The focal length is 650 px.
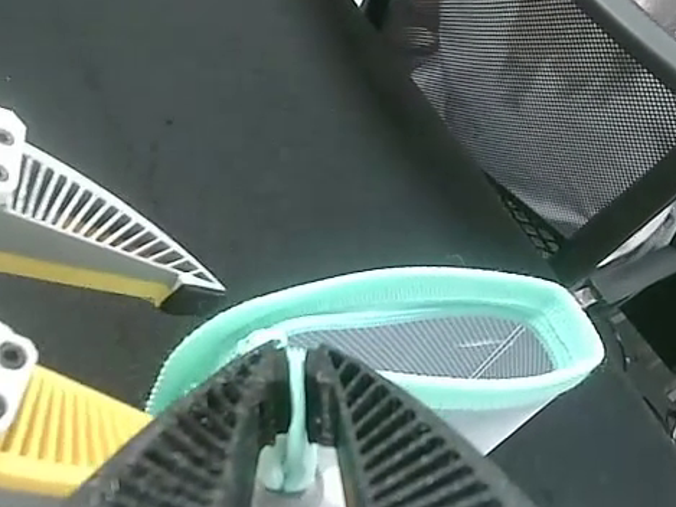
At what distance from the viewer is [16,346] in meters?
0.13

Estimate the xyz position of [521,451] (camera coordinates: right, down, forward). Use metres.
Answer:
(0.116, 0.125, 0.401)

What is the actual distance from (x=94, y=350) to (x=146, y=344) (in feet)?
0.08

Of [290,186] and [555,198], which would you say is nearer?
[290,186]

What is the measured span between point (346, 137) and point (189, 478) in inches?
16.80

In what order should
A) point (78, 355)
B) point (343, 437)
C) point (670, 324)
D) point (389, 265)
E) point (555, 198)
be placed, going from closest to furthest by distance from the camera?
point (343, 437)
point (78, 355)
point (389, 265)
point (555, 198)
point (670, 324)

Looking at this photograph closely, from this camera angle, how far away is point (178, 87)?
0.46 meters

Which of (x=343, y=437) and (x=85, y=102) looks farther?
(x=85, y=102)

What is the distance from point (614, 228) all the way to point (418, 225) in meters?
0.21

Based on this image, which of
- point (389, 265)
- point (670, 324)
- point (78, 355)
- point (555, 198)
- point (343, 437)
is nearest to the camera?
point (343, 437)

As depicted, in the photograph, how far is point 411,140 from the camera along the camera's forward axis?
527 mm

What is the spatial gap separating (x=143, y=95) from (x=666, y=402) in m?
1.23

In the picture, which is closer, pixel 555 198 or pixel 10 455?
pixel 10 455

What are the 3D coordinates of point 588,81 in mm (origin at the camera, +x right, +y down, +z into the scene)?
(206, -141, 530)

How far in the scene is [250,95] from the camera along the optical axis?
0.48 m

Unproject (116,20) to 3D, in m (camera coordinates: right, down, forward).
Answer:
(-0.154, -0.162, 0.472)

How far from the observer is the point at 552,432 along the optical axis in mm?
419

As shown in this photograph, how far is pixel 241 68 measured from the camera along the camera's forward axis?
1.623ft

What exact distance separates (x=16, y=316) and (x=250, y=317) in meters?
0.23

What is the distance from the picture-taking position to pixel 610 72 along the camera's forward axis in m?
0.51

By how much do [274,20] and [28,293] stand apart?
1.013 feet

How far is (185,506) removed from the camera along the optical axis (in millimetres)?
85

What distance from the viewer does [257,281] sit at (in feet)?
1.30
